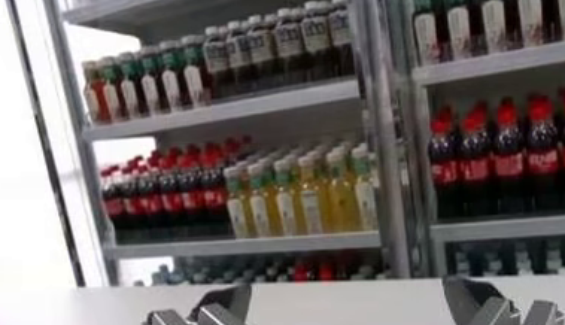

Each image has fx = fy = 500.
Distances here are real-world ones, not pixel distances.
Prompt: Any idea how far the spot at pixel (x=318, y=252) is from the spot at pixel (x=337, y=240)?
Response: 0.21 m.

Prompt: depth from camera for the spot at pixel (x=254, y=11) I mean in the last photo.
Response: 1.52 m.

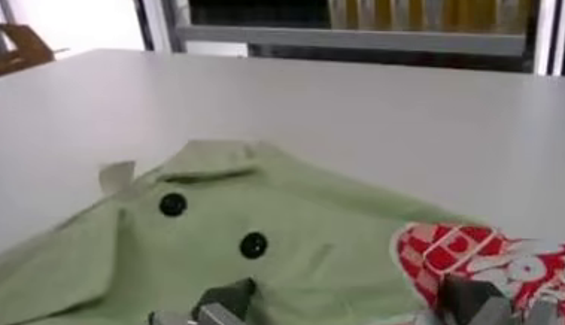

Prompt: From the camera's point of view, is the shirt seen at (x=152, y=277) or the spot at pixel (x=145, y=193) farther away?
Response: The spot at pixel (x=145, y=193).

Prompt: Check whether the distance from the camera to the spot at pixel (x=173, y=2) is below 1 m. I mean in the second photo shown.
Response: No.

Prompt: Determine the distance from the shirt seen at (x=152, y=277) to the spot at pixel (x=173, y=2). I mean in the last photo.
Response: 2.13 m.

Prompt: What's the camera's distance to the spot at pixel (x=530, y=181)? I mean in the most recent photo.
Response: 0.32 m.

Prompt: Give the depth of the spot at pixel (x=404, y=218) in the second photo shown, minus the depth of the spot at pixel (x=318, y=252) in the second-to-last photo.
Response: -1.09 m.

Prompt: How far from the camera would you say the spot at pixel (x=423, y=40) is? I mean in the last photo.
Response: 0.99 m.

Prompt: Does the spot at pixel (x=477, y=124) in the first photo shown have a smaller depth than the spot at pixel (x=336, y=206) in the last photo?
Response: No.

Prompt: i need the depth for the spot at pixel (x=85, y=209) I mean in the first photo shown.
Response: 2.49 m.

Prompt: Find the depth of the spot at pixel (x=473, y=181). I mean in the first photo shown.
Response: 1.05 m.

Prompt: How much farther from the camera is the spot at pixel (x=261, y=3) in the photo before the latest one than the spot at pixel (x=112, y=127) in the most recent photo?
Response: 0.99 m.

